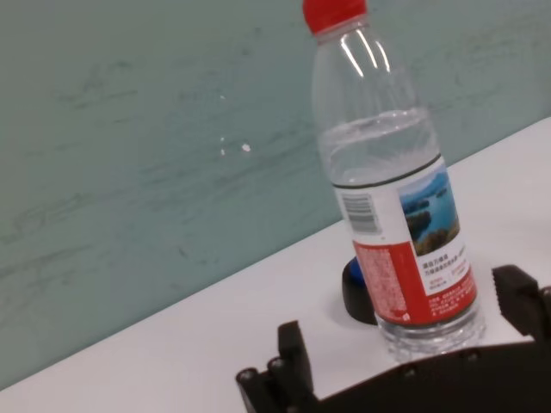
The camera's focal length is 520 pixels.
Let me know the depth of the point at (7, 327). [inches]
19.4in

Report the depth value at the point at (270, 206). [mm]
583mm

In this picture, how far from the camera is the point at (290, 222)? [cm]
59.7cm

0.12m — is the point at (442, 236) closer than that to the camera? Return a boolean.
False

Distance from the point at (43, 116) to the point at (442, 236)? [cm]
37.1cm

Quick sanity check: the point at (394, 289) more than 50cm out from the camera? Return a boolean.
False

